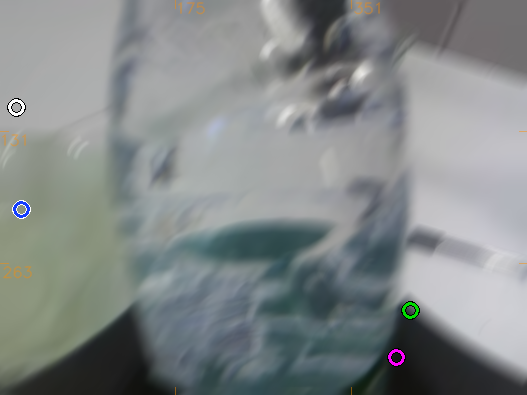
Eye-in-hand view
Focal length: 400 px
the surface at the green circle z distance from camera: 3.5 inches
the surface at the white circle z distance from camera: 17.1 inches
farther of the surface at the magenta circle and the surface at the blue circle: the surface at the blue circle
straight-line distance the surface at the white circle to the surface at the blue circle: 7.1 inches
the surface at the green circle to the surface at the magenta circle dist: 0.6 inches
